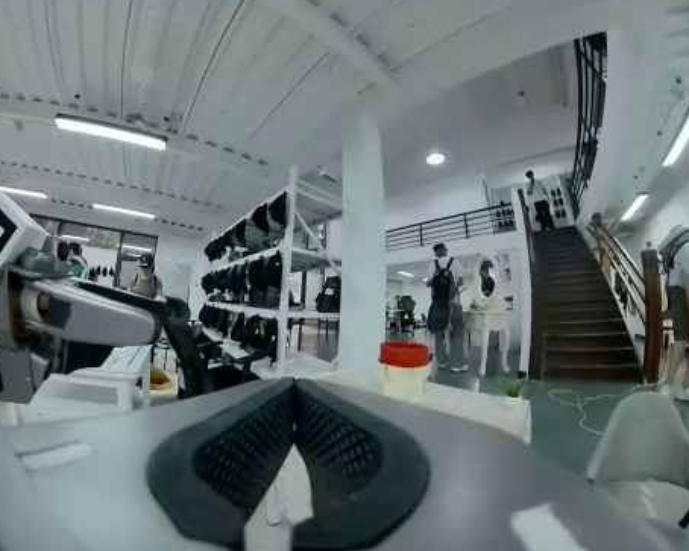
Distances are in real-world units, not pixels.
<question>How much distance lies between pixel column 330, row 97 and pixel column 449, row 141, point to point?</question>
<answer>524.1 cm</answer>
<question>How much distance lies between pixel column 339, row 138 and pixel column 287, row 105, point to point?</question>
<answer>59.7 cm</answer>
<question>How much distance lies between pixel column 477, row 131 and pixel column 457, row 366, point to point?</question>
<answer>562.1 cm</answer>
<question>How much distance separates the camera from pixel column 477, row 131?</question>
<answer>507.5 cm</answer>
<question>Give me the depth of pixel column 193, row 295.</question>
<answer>468.0 cm</answer>
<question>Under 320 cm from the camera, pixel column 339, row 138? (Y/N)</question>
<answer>Y</answer>
